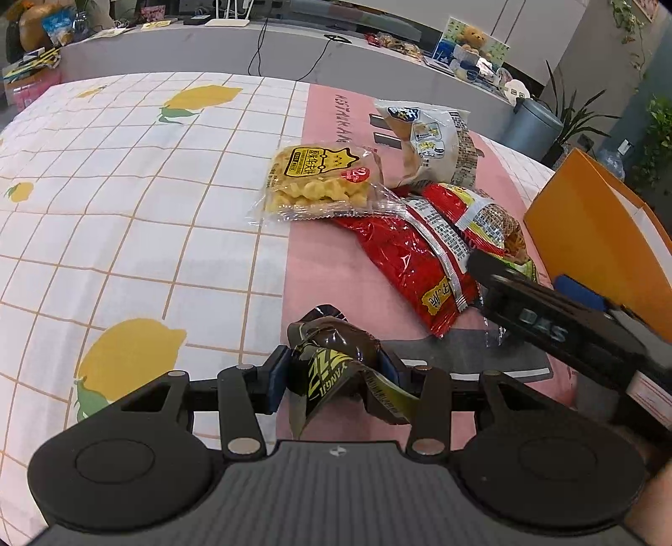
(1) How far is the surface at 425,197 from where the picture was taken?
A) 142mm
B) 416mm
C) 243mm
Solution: C
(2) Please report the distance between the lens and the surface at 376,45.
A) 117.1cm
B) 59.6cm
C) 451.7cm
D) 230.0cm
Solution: A
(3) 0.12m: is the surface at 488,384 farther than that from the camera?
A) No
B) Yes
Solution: A
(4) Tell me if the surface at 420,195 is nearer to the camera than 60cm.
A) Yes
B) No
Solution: A
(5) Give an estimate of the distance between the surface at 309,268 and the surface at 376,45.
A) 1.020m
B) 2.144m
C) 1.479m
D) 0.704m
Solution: C
